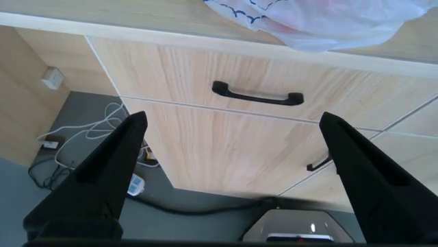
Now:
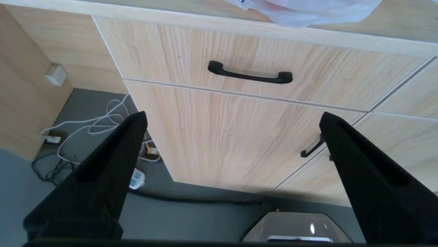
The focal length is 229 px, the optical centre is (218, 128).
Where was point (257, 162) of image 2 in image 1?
[261, 173]
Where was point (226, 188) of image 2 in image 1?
[227, 194]
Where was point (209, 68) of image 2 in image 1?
[213, 89]
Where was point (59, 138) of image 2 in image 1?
[56, 143]
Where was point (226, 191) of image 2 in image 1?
[228, 197]
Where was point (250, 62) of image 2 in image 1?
[258, 83]
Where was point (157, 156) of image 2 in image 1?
[157, 162]
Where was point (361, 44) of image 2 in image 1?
[381, 67]
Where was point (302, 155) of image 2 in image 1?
[308, 168]
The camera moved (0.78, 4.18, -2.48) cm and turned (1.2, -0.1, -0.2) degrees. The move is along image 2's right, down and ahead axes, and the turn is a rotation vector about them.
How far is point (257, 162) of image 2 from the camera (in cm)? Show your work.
Match in image 1: (261, 173)
Lens distortion: small
Without the rotation = (261, 173) rotated by (-1.2, 0.1, 0.2) degrees = (261, 178)
Parallax in y = 178 − 162 = 16 px
Pixels from centre = 178 − 128 = 50 px
Depth = (focal length × move down − pixels from centre × move ahead) / parallax = (229 × 4.18 − 50 × (-2.48)) / 16 = (957.22 − (-124)) / 16 = 1081.22 / 16 = 67.6 cm
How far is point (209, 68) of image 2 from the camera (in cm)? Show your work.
Match in image 1: (213, 89)
Lens distortion: small
Without the rotation = (213, 89) rotated by (-1.2, 0.1, 0.2) degrees = (214, 94)
Parallax in y = 94 − 68 = 26 px
Pixels from centre = 94 − 128 = -34 px
Depth = (focal length × move down − pixels from centre × move ahead) / parallax = (229 × 4.18 − (-34) × (-2.48)) / 26 = (957.22 − 84.32) / 26 = 872.9 / 26 = 33.6 cm
